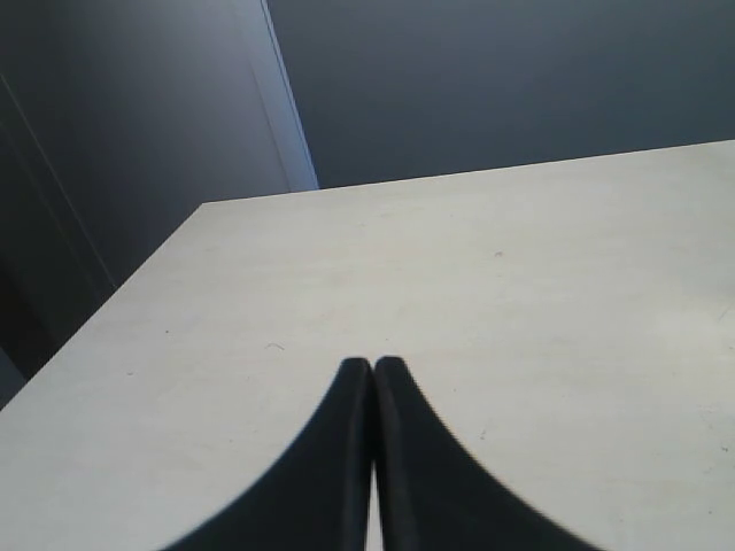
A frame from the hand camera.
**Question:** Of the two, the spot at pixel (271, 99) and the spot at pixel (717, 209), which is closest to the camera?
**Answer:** spot at pixel (717, 209)

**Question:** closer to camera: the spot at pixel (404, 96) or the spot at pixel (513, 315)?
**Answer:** spot at pixel (513, 315)

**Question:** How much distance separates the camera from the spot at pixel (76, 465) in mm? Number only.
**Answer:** 398

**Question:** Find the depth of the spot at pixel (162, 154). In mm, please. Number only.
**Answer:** 1164

